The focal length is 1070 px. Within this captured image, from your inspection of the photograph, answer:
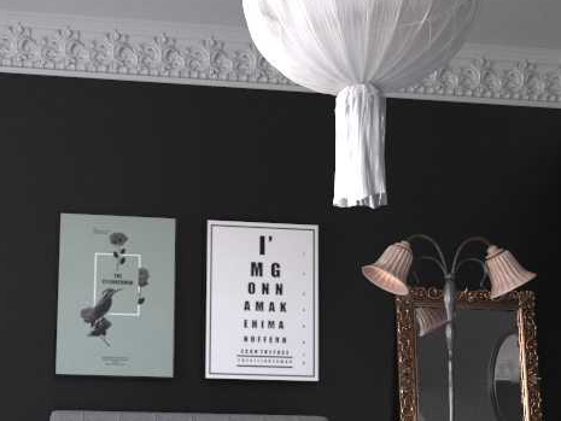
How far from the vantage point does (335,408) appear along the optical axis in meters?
7.09

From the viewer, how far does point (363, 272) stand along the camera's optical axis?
6.72 meters

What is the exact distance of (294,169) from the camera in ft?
24.2

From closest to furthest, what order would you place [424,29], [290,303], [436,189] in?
[424,29] < [290,303] < [436,189]

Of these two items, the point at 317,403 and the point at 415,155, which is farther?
the point at 415,155

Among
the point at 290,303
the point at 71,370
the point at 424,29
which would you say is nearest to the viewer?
the point at 424,29

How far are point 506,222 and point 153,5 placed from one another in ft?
9.34

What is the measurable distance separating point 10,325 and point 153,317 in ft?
3.04

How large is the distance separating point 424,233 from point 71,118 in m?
2.52

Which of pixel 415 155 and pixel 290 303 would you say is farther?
pixel 415 155

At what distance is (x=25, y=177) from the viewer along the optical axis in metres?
6.93

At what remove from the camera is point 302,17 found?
3.39 m

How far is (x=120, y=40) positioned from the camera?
23.7 ft

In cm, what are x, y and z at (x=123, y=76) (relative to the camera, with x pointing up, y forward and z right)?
(89, 721, -105)

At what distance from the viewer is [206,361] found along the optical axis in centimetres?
690

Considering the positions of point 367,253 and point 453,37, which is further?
point 367,253

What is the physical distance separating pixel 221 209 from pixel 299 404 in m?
1.40

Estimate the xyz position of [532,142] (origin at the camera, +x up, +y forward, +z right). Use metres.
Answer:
(0.46, 7.85, 1.77)

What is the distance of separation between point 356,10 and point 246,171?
401 cm

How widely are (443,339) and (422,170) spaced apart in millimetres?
1185

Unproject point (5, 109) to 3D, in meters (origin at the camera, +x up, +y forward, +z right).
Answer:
(0.67, 7.00, -1.81)

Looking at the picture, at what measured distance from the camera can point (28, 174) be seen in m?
6.94

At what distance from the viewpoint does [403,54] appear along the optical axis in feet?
11.3
